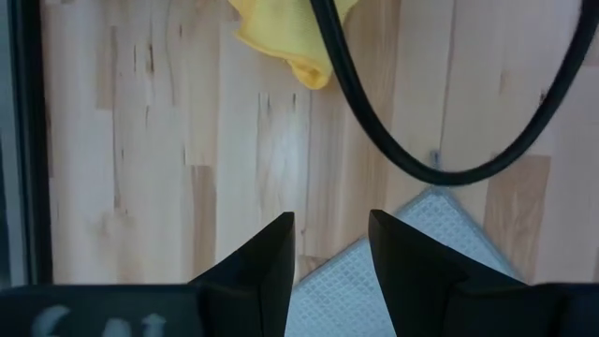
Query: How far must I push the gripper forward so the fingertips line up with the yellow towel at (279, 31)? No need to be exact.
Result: 0.19 metres
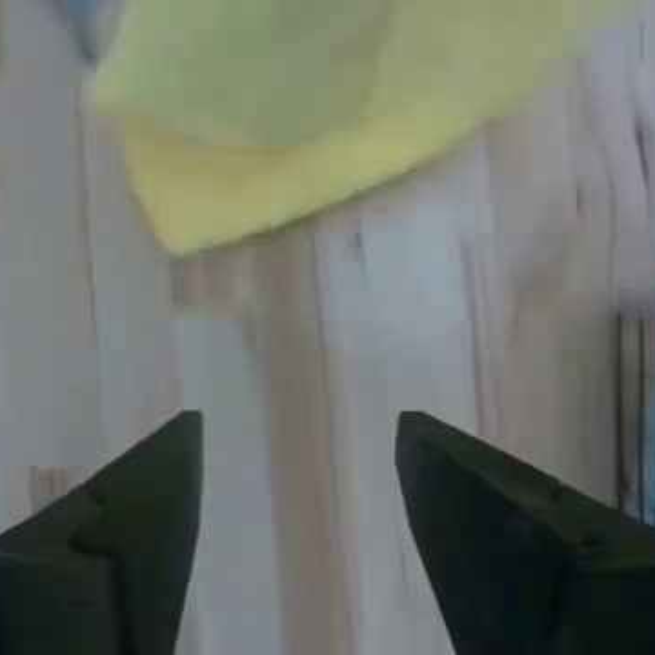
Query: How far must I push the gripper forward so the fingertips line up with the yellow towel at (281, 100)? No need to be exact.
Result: 0.25 metres
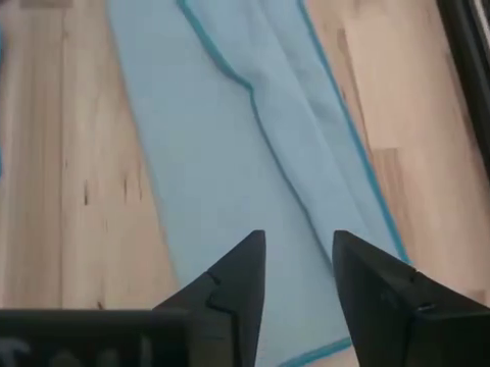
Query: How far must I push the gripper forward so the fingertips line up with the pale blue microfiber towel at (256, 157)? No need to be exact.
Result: 0.14 metres
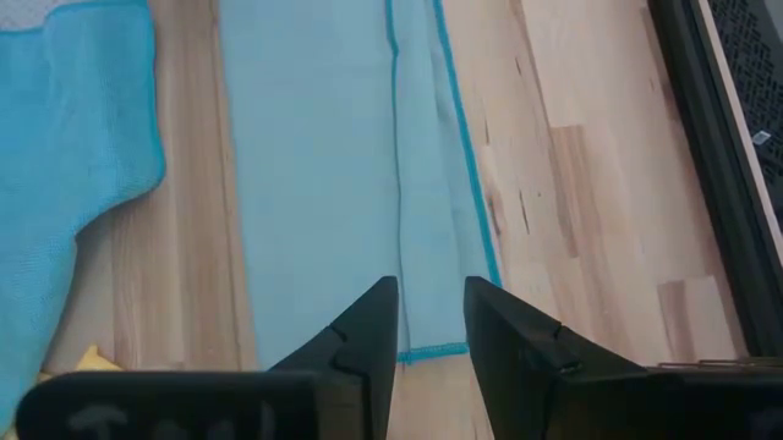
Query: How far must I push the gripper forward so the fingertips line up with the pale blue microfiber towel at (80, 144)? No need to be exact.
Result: 0.16 metres
